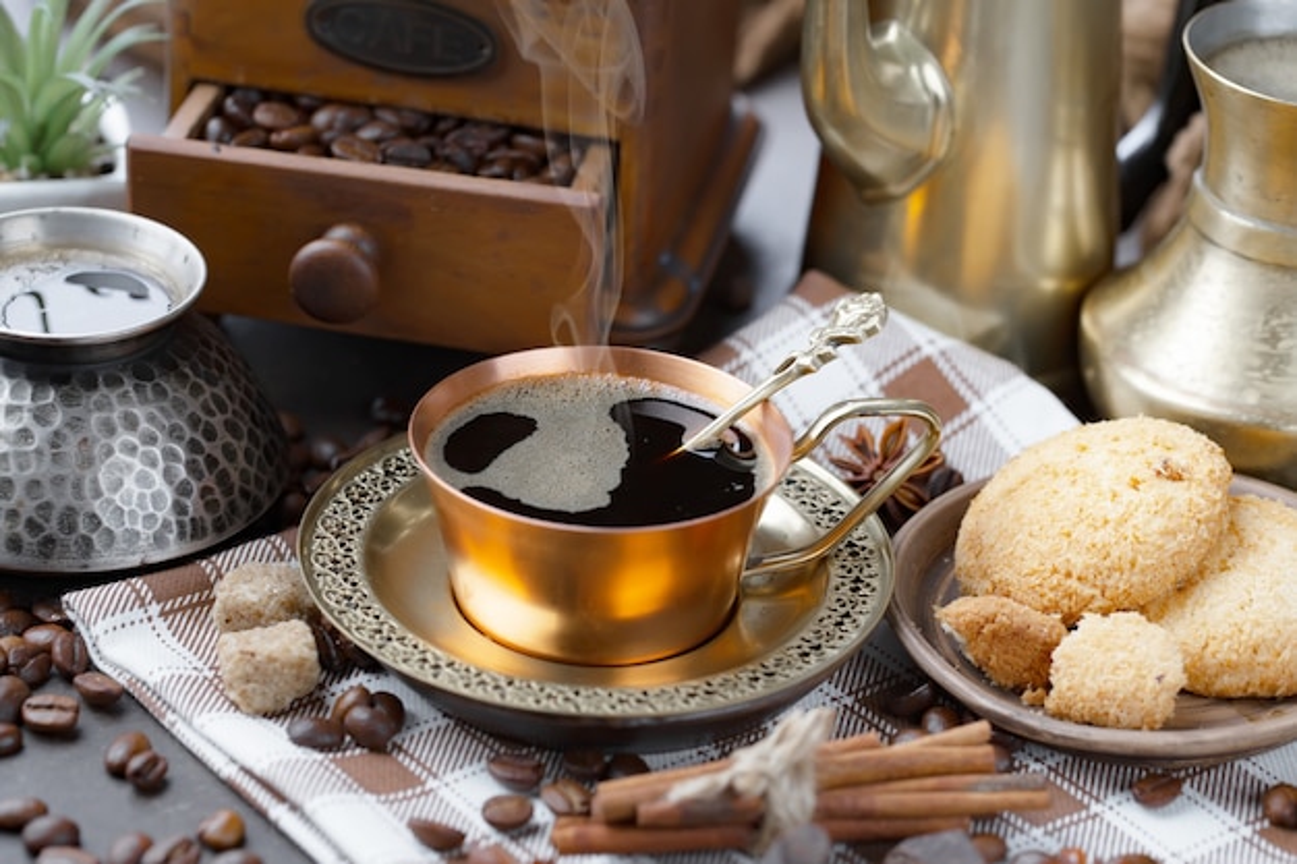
the copper coffee cup near (624, 560) distance from viewpoint - 58.6 cm
Euclidean the ornate gold saucer near (564, 699)–the copper coffee cup near (624, 560) - 3.2 cm
viewer distance to the cinnamon stick near (724, 833) - 56.6 cm
